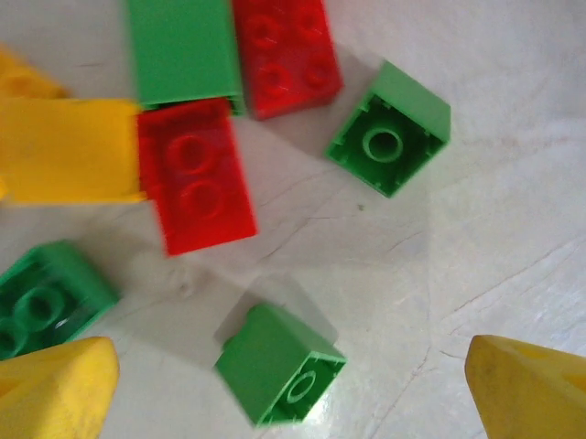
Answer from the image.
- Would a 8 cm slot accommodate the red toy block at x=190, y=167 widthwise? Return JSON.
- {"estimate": true}
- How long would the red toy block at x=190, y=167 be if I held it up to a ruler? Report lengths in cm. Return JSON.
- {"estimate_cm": 4.7}
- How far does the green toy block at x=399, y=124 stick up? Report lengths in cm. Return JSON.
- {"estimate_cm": 3.3}
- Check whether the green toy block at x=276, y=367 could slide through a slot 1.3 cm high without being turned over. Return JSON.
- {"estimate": false}
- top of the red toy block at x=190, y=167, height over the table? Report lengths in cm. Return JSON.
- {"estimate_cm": 2.5}
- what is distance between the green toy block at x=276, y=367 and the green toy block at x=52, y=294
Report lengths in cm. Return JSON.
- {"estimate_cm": 8.0}
